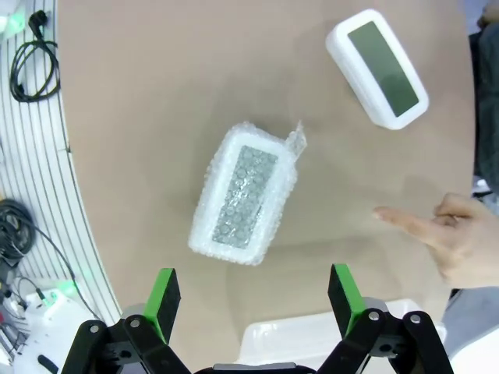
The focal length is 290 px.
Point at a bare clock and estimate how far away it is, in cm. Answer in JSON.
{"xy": [378, 68], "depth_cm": 26.9}
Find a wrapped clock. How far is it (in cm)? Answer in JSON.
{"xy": [243, 195], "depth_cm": 29.9}
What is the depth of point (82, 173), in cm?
35.6
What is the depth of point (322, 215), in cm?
37.0
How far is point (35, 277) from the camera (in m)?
0.58
